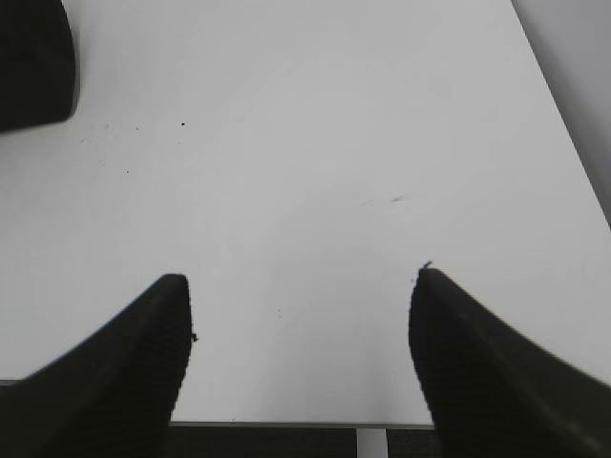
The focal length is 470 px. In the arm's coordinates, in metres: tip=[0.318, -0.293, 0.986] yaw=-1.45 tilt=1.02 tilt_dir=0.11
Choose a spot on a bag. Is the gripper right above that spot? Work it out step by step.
Bag: pixel (33, 62)
Where the gripper would land: (293, 442)
Error right in the image ≈ -0.227 m
Error up in the image ≈ 0.296 m
Image right, in the arm's axes = (cos(yaw), sin(yaw)) = (cos(-1.45), sin(-1.45)) = (0.121, -0.993)
Image up, in the arm's axes = (-sin(yaw), cos(yaw)) = (0.993, 0.121)
Move = error right * image right + error up * image up = -0.227 * (0.121, -0.993) + 0.296 * (0.993, 0.121) = (0.266, 0.261) m
Target = tip + move = (0.318, -0.293) + (0.266, 0.261) = (0.584, -0.032) m
Length of the move = sqrt(0.266^2 + 0.261^2) = 0.373 m
Lined up (within 0.02 m)? 0.373 >= 0.02, so no
